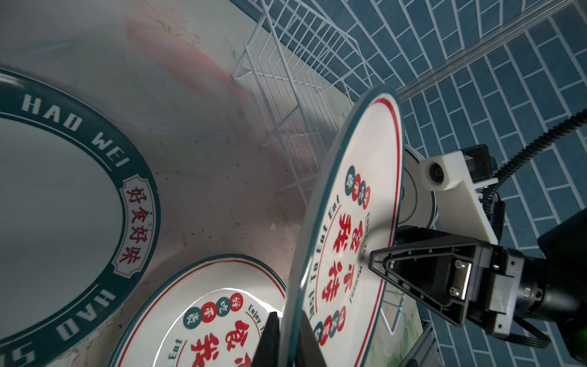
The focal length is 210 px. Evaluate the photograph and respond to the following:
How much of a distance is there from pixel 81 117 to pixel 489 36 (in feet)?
3.037

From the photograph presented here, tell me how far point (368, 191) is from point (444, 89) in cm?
75.7

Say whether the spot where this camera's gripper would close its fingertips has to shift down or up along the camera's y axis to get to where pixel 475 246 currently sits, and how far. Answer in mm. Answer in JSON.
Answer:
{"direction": "up", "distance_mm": 20}

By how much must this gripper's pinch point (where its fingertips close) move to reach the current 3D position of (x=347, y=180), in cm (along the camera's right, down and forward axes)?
(4.1, -6.3, 4.0)

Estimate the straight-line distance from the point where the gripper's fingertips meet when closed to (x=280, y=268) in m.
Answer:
0.217

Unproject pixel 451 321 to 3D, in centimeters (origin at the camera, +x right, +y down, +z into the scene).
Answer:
(12.4, 8.4, 15.3)

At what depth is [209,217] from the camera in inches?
9.89

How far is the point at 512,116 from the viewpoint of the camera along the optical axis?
0.561 metres

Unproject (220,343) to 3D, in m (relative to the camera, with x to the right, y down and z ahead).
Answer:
(-0.070, 0.144, 0.222)

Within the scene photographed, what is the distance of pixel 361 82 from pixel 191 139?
2.098ft

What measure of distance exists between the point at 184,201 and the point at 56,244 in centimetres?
10.5

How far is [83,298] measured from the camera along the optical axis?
14.1 cm

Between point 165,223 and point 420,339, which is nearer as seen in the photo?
point 165,223

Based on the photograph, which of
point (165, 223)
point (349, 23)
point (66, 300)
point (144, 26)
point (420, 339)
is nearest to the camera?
point (66, 300)

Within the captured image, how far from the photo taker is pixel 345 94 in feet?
2.316

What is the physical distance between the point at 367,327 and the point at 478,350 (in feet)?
2.204

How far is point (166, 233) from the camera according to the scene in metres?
0.215

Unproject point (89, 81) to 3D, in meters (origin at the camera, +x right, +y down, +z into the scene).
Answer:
(-0.194, -0.110, 0.203)

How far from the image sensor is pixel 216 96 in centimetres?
30.5

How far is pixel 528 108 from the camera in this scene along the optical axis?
54.2 cm

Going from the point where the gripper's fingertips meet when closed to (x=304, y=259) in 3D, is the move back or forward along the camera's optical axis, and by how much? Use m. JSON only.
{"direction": "back", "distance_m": 0.022}

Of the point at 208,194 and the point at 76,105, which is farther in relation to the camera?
the point at 208,194

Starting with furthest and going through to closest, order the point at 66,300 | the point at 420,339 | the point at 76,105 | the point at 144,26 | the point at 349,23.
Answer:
the point at 420,339 → the point at 349,23 → the point at 144,26 → the point at 76,105 → the point at 66,300

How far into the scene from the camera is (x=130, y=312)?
182 millimetres

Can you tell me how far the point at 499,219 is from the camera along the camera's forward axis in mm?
188

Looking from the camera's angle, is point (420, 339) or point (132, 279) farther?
point (420, 339)

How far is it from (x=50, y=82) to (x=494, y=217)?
0.414m
